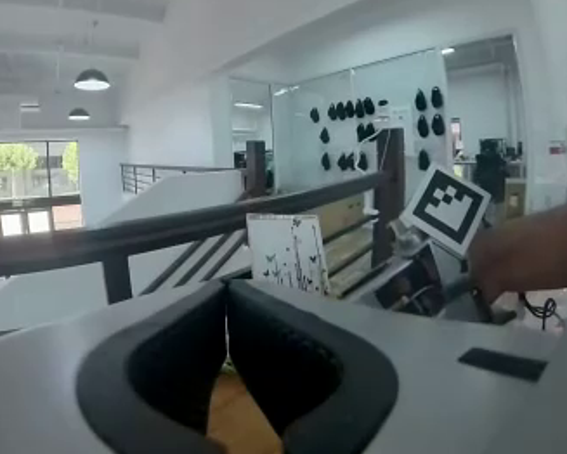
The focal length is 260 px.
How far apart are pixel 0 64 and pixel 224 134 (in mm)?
5047

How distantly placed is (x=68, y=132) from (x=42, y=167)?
3.441 feet

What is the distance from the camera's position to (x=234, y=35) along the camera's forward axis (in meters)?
2.284

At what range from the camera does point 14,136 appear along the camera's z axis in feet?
11.215

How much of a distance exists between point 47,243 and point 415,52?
13.155 ft

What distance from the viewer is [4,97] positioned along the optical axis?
290.9cm

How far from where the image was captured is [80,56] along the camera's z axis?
3485 mm

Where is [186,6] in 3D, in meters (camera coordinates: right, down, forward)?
(-1.266, -3.100, 2.663)

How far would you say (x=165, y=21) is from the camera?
10.100 ft

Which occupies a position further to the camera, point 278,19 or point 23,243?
point 278,19

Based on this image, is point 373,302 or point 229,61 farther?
point 229,61

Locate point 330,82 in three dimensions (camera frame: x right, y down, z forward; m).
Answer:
(0.831, -2.230, 3.786)

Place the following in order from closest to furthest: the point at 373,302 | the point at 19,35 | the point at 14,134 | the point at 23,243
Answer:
the point at 373,302 < the point at 23,243 < the point at 19,35 < the point at 14,134

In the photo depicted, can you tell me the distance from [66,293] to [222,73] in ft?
10.196

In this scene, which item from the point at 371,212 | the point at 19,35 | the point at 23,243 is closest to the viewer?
the point at 23,243

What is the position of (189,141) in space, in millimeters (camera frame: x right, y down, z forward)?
(-1419, -1289, 3684)

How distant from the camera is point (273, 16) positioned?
6.306 feet

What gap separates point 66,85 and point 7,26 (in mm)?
1987

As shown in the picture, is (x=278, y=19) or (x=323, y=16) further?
(x=278, y=19)

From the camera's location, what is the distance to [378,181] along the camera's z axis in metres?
1.551

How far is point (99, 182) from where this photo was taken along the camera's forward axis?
506.7 cm

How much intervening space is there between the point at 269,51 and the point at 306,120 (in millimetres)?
1974

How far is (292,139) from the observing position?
14.852 feet
